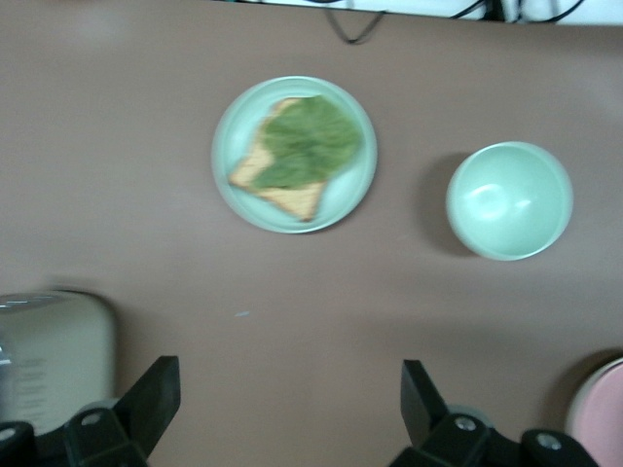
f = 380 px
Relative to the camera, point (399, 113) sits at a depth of 49.0cm.
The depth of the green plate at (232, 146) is 48.5cm.
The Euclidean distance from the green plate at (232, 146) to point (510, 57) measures 37.7cm.
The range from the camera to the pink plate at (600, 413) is 45.5cm.
